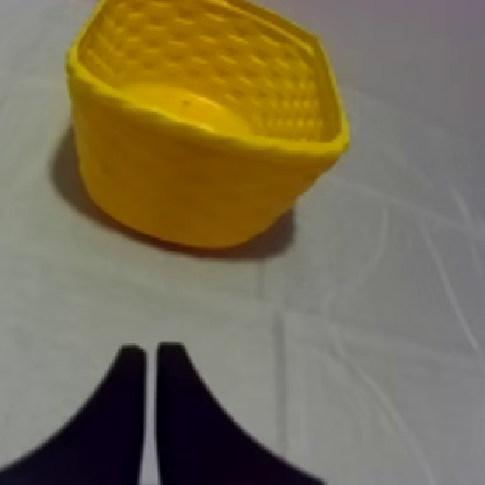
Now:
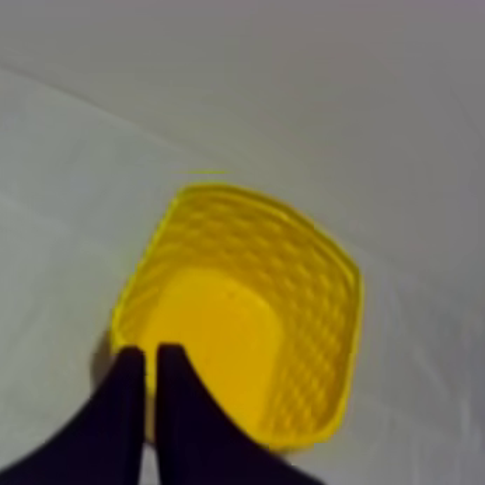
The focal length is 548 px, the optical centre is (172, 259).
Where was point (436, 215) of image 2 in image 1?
[372, 24]
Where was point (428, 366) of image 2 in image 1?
[408, 166]
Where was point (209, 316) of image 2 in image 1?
hidden
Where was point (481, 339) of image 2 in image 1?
[450, 147]
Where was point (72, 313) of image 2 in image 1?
[19, 131]
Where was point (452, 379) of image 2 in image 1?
[435, 177]
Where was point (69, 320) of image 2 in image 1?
[17, 137]
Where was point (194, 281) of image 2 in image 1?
[144, 94]
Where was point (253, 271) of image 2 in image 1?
[204, 76]
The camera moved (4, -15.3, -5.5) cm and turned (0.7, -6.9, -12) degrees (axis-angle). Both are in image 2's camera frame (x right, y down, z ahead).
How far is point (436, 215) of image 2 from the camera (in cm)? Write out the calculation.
Match in image 1: (372, 24)
Lens distortion: too large to triangulate
Depth ≈ 58.1 cm
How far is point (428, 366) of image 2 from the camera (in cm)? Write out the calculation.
Match in image 1: (408, 166)
Lens distortion: too large to triangulate
Depth ≈ 55.9 cm
